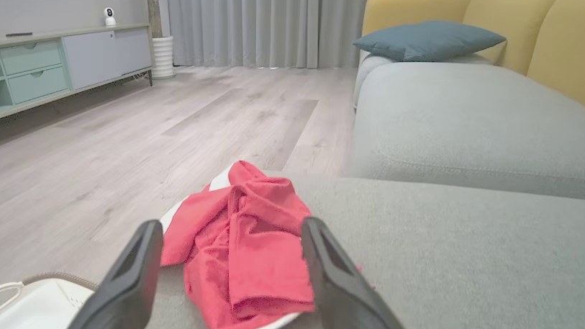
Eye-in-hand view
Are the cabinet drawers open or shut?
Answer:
The cabinet drawers are shut.
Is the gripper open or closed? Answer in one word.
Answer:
Open
At what distance from the camera does the pale wood floor near (21, 162) appear? Use millimetres. Tell me briefly.
Answer:
1459 mm, roughly.
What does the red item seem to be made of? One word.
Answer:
Fabric
What distance is the spot at pixel (103, 304) from the camera at? Use millimetres. Answer in a sentence.
Answer:
The spot at pixel (103, 304) sits about 65 mm away.
What's farther from the viewpoint: the spot at pixel (265, 70) or the spot at pixel (475, 176)? Tell me briefly.
Answer:
The spot at pixel (265, 70), I'd say.
For the log: distance between the pale wood floor near (21, 162) and the spot at pixel (366, 217)? Use millimetres. Answer in a sentence.
Answer:
The distance is about 1705 mm.
